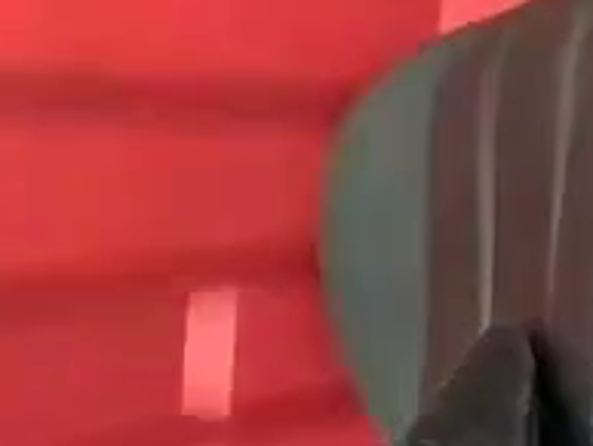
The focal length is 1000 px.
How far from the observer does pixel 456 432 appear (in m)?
0.078

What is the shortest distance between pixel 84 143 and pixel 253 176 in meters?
0.037

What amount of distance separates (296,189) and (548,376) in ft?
0.397

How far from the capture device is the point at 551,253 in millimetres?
104

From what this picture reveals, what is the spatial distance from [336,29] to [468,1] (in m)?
0.032

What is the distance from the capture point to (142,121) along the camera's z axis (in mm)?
183

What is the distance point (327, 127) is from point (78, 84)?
5.8 cm

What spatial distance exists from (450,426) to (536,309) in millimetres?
29

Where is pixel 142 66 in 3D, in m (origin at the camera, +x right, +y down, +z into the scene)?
(-0.026, -0.028, 0.181)

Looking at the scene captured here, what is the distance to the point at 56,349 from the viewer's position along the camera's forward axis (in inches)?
7.11

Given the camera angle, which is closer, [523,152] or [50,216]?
[523,152]

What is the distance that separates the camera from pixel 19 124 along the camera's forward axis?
168 millimetres

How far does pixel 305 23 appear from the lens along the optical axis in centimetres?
20.3

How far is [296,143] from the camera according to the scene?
208 mm

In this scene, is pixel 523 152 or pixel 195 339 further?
pixel 195 339

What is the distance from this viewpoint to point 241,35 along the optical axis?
0.194 meters

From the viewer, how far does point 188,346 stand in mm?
200

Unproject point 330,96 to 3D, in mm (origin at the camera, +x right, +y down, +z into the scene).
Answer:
(8, -27, 211)

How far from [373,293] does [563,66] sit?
0.091 m

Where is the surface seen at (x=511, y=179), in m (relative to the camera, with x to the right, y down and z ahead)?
(0.027, -0.005, 0.123)
